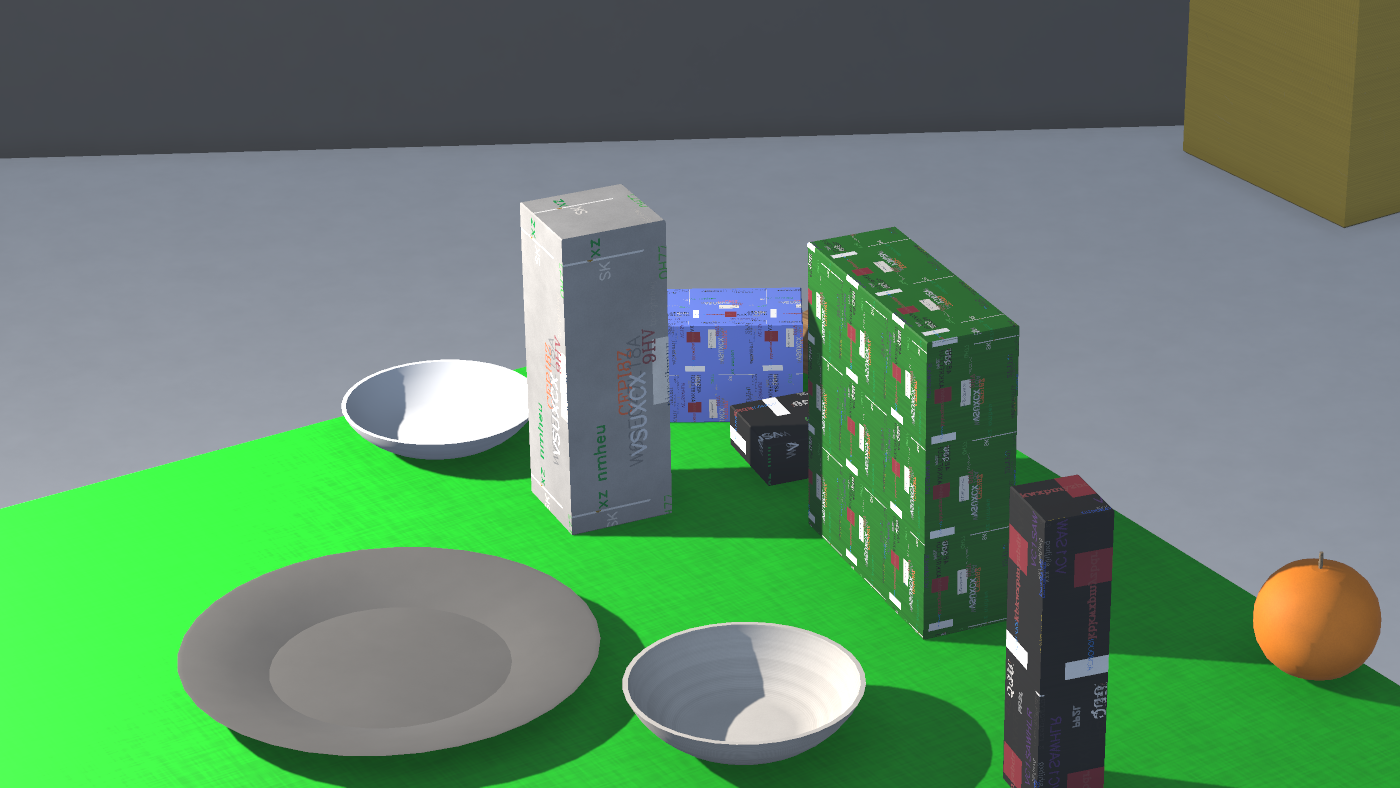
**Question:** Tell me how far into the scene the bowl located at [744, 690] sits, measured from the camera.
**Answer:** Roughly 204 centimetres

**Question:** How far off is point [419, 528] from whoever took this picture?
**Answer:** Roughly 224 centimetres

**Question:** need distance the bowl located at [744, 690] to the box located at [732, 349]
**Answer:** Roughly 37 centimetres

